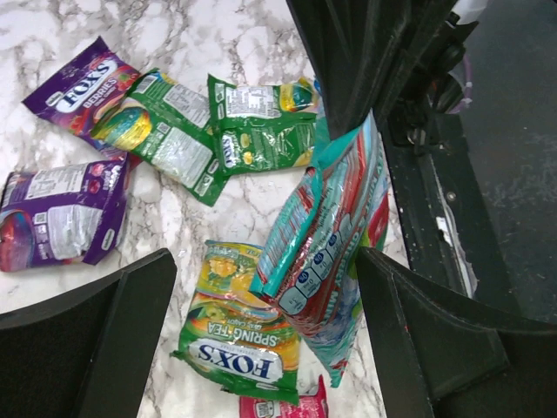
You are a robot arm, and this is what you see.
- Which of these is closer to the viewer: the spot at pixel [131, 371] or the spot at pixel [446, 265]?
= spot at pixel [131, 371]
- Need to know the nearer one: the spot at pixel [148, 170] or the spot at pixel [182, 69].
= spot at pixel [148, 170]
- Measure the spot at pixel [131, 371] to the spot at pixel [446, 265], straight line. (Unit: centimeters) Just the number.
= 41.0
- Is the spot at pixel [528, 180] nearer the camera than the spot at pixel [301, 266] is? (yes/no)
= No.
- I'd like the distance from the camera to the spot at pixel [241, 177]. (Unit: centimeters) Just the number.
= 44.5
